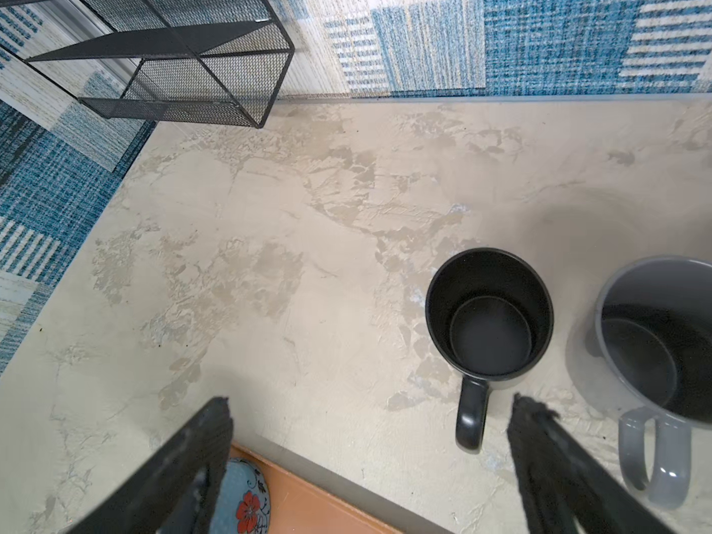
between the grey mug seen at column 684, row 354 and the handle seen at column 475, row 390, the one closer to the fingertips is the handle.
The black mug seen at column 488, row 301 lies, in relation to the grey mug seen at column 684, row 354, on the left side of it in the image.
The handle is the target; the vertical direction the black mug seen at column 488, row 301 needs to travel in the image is down.
